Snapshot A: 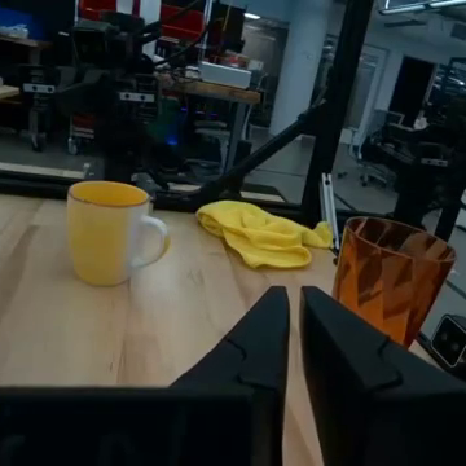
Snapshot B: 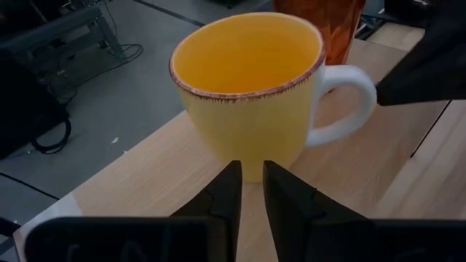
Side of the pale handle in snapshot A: left.
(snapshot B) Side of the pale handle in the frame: right.
